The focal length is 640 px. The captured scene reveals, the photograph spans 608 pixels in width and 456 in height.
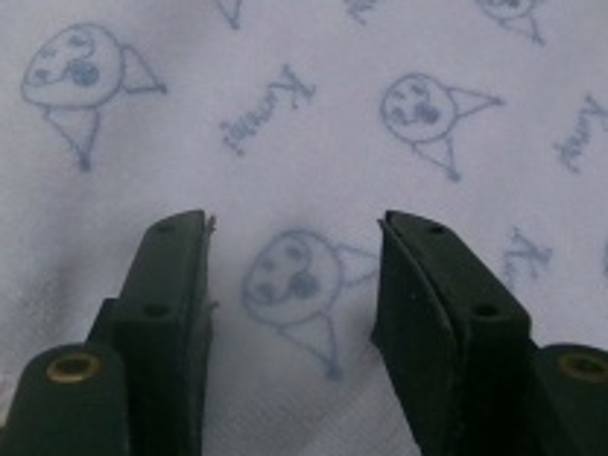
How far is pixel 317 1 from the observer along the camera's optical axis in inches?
6.89

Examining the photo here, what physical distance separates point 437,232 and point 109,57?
0.080 m

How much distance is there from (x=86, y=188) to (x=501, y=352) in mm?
77

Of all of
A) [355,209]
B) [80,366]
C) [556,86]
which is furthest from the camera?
[556,86]

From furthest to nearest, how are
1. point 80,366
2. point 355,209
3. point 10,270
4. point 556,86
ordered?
point 556,86
point 355,209
point 10,270
point 80,366

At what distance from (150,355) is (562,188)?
13.8 centimetres

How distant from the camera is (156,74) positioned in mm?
139

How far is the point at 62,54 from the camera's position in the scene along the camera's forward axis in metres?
0.128

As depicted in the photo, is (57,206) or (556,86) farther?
(556,86)

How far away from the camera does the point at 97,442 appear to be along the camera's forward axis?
57mm

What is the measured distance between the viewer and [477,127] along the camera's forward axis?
0.174m

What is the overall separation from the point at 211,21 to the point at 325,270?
0.073 metres

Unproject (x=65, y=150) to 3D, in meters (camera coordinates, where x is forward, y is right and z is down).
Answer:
(0.116, -0.045, -0.015)

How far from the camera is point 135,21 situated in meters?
0.142

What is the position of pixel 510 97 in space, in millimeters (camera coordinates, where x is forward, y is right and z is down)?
(183, 56, -36)

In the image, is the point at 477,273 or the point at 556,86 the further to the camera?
the point at 556,86

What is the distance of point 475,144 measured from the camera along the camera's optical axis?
0.171 m

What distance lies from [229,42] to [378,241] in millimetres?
64

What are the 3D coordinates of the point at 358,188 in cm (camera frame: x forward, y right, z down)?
(14.6, 1.2, -0.9)

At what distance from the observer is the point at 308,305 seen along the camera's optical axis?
0.121 meters

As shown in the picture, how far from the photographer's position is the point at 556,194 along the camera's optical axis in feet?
0.573

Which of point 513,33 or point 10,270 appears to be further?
point 513,33

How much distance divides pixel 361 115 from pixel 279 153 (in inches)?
1.17
